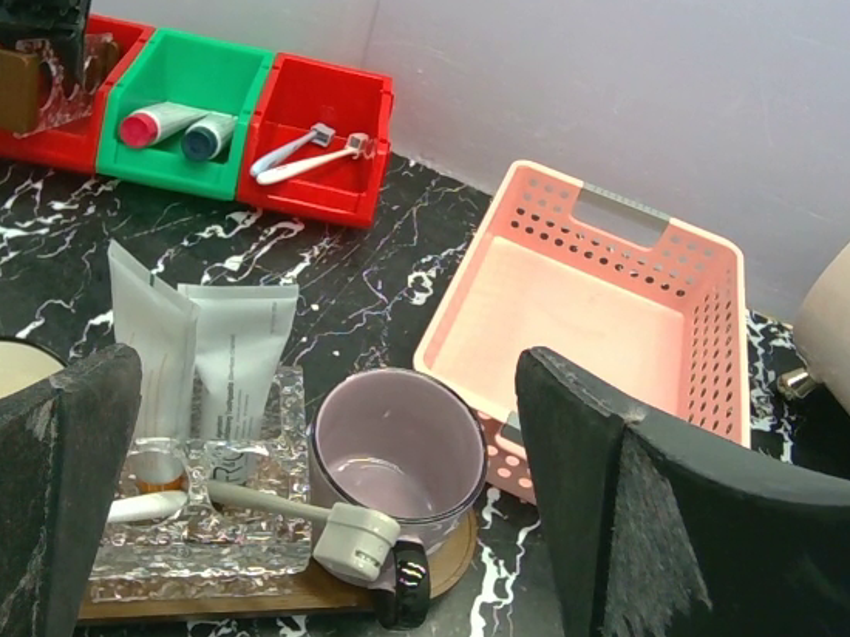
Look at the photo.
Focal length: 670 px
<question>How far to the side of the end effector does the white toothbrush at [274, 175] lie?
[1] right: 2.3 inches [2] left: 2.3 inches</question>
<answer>2</answer>
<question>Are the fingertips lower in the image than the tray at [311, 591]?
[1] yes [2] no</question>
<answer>2</answer>
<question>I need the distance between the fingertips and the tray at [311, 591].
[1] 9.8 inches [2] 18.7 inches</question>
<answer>1</answer>
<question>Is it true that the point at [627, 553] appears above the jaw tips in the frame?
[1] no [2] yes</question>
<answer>1</answer>
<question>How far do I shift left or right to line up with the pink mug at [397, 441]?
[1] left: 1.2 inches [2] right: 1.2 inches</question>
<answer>2</answer>
